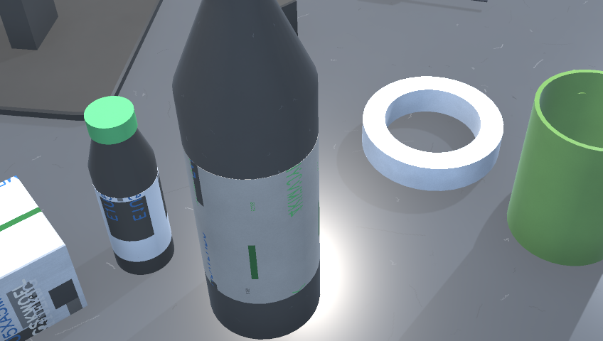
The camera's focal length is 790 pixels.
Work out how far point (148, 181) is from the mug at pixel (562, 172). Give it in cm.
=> 26.3 centimetres
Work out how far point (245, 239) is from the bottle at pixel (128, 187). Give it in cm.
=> 9.6 centimetres
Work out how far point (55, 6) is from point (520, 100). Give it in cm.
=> 44.5 centimetres
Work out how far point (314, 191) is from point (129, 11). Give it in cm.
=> 40.4 centimetres
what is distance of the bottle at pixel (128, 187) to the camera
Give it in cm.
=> 49.3 centimetres
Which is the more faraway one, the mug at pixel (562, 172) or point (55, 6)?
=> Point (55, 6)
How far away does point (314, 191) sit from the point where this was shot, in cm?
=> 44.9 centimetres
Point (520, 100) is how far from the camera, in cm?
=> 67.9 centimetres
